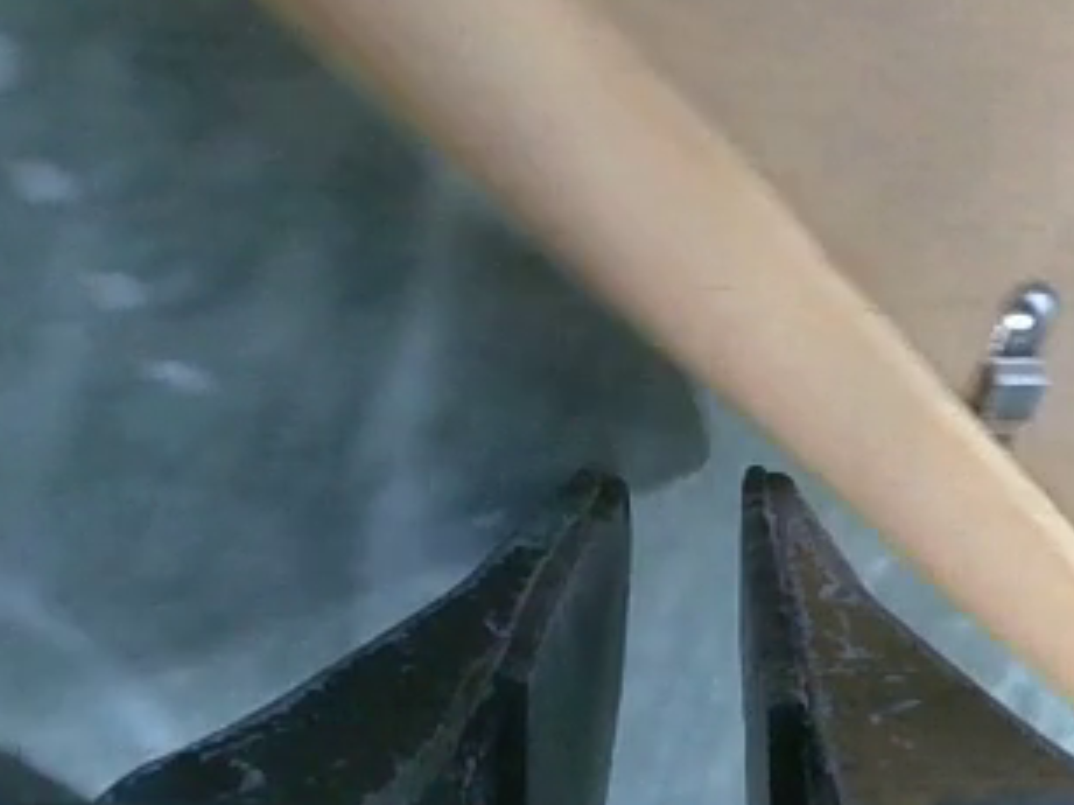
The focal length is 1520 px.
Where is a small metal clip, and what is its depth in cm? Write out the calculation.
Position in the image: (1012, 376)
Edge pixels: (994, 428), (1047, 287)
Apparent size = √((1047 − 994)² + (428 − 287)²) = 151 px
Actual size ≈ 1.7 cm
Depth = focal length × actual size / apparent size = 1520 × 1.7 / 151 = 17.1 cm
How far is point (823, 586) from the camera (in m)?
0.108
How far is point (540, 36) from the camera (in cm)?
11.9
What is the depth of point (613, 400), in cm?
14.8
